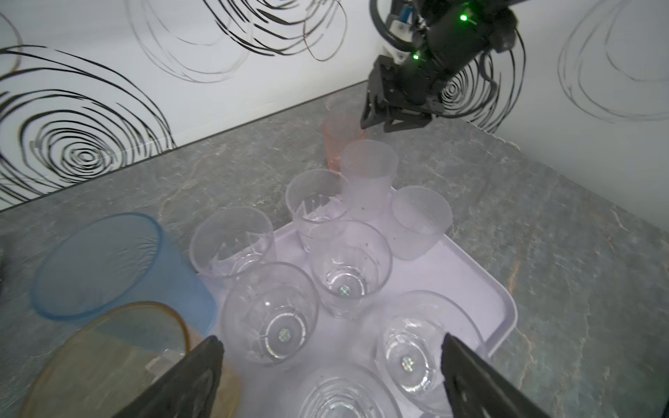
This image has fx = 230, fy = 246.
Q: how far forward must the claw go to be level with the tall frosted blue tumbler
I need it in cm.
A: About 10.4 centimetres.
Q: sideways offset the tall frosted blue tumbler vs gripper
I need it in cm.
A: From here, 19.3 centimetres left.
